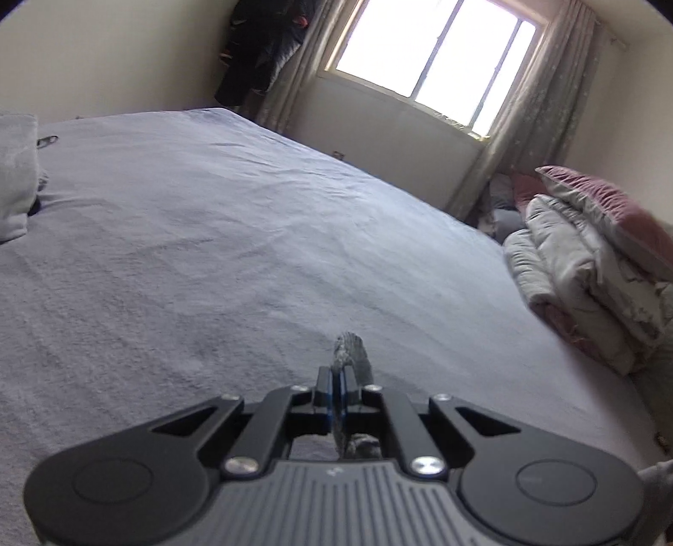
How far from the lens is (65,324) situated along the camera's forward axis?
0.195m

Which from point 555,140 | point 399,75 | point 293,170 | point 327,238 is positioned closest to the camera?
point 327,238

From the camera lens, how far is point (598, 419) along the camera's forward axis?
407mm

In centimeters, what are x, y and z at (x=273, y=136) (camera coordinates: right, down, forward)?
(-26.7, -58.8, 127.0)

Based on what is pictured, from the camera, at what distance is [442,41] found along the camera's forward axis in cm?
188.2

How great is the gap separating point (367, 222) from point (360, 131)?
5.720ft

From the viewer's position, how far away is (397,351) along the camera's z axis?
1.182 ft

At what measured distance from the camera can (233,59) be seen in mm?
1741

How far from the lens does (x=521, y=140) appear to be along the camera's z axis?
1.829 metres

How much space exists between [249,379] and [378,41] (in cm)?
259.4

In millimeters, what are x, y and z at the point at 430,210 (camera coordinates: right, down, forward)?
(370, -251, 1216)

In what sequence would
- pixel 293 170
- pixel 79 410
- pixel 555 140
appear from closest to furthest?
pixel 79 410
pixel 293 170
pixel 555 140

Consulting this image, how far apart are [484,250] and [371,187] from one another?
0.463 m

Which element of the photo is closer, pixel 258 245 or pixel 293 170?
pixel 258 245

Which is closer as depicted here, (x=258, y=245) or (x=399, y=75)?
(x=258, y=245)

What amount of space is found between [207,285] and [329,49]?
93.05 inches

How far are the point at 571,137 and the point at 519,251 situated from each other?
5.477 ft

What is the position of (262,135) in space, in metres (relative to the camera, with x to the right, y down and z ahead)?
(-0.301, -0.567, 1.202)

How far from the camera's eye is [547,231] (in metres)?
0.862

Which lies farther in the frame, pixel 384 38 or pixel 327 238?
pixel 384 38

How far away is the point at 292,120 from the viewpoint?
7.299 ft

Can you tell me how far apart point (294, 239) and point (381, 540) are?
0.479 metres

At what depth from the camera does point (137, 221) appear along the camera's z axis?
363mm
